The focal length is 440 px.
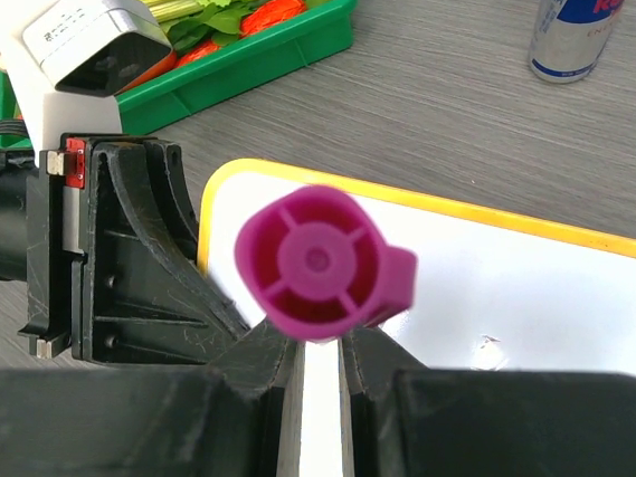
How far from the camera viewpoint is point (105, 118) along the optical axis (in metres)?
0.21

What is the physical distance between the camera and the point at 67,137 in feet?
0.60

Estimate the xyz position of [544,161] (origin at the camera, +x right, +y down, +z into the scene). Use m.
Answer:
(0.174, -0.059, 0.330)

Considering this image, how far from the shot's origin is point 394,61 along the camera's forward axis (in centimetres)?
39.9

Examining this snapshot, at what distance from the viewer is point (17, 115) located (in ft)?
1.44

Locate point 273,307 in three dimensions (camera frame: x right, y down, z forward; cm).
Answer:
(-0.7, 1.1, 6.7)

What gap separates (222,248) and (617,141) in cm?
30.1

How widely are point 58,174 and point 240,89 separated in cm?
27.4

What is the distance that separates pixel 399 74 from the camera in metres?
0.39

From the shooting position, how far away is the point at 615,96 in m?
0.33

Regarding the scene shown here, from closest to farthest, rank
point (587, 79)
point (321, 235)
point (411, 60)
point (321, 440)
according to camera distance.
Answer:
1. point (321, 235)
2. point (321, 440)
3. point (587, 79)
4. point (411, 60)

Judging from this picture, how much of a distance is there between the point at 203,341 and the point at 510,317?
0.426 feet

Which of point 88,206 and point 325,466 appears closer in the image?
point 88,206

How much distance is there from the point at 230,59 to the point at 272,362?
348 millimetres

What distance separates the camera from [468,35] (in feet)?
1.26

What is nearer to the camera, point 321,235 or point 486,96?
point 321,235

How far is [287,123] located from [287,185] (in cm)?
23.5

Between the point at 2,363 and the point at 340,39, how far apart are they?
0.44m

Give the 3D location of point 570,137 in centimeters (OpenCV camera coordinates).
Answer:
(19.4, -7.7, 32.9)

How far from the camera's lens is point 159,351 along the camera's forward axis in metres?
0.20

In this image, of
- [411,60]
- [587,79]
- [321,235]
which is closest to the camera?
[321,235]

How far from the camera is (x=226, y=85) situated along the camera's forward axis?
41.5cm

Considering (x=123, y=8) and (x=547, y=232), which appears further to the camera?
(x=123, y=8)
